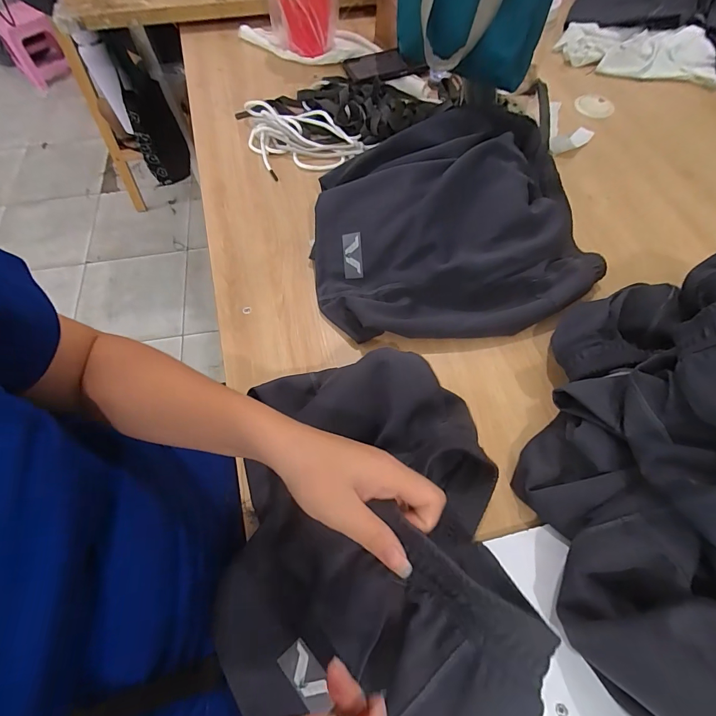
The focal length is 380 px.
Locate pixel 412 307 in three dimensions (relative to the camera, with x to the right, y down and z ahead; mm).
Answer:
(70, -64, 481)

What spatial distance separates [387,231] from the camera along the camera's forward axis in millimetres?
480

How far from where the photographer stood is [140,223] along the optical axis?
1.630 m

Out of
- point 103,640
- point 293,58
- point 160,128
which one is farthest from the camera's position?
point 160,128

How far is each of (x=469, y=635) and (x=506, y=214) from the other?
43.9 centimetres

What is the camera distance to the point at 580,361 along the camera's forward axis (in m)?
0.398

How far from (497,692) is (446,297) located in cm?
37.4

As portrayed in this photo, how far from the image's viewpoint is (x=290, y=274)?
1.747 ft

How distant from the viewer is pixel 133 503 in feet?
1.082

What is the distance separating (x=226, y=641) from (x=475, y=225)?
503 mm

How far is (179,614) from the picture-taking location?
12.63 inches

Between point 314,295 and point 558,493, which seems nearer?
point 558,493

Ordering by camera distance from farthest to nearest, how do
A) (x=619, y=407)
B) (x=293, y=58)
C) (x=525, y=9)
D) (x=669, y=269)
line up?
(x=293, y=58)
(x=669, y=269)
(x=525, y=9)
(x=619, y=407)

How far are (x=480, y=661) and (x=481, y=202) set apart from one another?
1.484ft

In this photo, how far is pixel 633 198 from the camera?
58.7cm

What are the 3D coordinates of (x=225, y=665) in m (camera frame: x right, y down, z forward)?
(-0.112, 0.261, 0.321)

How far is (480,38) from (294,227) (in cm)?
33.7

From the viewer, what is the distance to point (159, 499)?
0.351m

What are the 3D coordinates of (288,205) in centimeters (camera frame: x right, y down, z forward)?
(-10.7, -23.4, 58.1)

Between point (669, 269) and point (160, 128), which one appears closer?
point (669, 269)

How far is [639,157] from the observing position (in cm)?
62.8

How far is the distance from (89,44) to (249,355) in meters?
1.058
